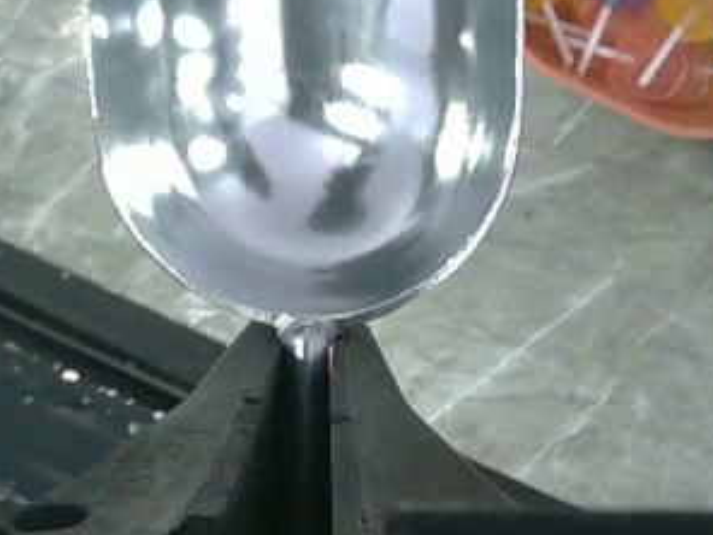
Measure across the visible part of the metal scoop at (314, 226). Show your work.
True span ~ 4.7 cm
Edges: (131, 226), (487, 226)
Span in the image = 487 - 131 = 356 px
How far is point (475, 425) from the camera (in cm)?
34.9
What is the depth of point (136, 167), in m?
0.125
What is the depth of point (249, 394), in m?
0.110
